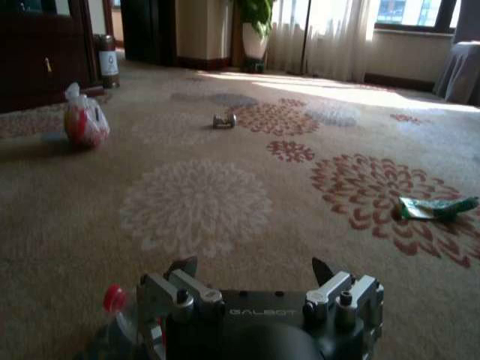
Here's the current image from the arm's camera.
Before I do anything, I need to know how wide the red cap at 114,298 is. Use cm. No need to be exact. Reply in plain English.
To grasp the red cap at 114,298, the gripper must open about 4 centimetres.
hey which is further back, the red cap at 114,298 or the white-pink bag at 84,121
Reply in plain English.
Of the two, the red cap at 114,298 and the white-pink bag at 84,121, the farther is the white-pink bag.
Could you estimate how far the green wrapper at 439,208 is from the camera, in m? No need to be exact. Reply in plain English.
The z-distance from the camera to the green wrapper at 439,208 is 0.71 metres.
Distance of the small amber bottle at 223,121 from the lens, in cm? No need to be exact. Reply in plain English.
In camera coordinates, the small amber bottle at 223,121 has a depth of 123 centimetres.
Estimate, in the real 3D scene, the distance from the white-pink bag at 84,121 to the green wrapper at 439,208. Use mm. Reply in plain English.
The distance of the white-pink bag at 84,121 from the green wrapper at 439,208 is about 1175 millimetres.
